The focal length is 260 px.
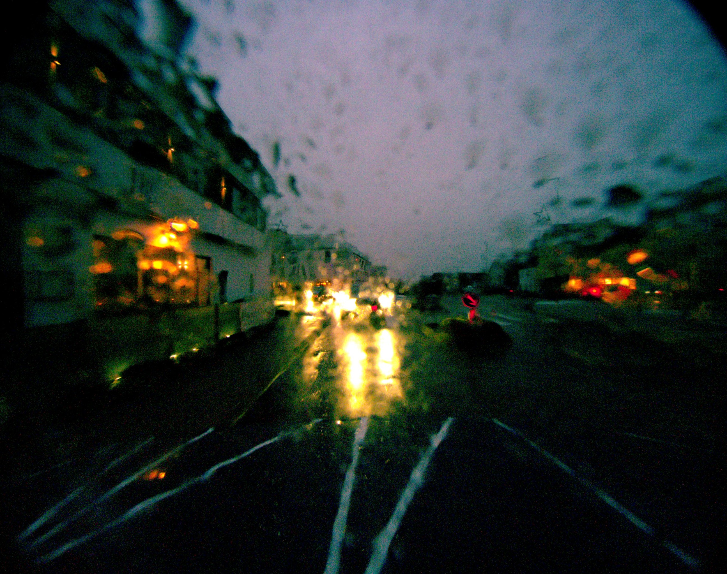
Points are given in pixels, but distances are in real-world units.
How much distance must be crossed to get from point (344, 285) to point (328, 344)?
45.9 metres

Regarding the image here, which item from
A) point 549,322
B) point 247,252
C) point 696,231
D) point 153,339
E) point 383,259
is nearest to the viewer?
point 153,339

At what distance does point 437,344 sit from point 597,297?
2194 cm

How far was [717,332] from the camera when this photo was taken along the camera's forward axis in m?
7.34

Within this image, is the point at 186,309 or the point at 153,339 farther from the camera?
the point at 186,309

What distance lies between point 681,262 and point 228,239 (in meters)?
41.5

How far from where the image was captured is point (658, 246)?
88.2ft

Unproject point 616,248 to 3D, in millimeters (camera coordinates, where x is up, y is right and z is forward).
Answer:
(4870, 29806, 30219)

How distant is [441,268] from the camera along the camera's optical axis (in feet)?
24.1

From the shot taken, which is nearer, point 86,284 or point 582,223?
point 86,284

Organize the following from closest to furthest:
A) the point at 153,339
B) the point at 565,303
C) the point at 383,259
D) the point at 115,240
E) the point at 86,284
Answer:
the point at 153,339 → the point at 86,284 → the point at 115,240 → the point at 565,303 → the point at 383,259

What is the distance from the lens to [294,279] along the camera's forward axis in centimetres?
5371

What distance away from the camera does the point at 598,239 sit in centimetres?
3440

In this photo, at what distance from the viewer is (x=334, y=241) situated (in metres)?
53.5

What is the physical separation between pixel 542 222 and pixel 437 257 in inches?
582

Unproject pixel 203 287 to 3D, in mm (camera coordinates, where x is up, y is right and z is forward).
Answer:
(92, -5928, 9356)

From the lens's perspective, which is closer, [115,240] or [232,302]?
[115,240]

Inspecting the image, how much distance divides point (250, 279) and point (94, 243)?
7.61m

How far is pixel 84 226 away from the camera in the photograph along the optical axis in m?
5.02

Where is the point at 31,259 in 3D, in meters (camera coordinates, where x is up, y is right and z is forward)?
(0.50, -5.49, 4.20)

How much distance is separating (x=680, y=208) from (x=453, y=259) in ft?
120

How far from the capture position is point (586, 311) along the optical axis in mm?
12966

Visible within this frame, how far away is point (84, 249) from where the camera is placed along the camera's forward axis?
5014mm
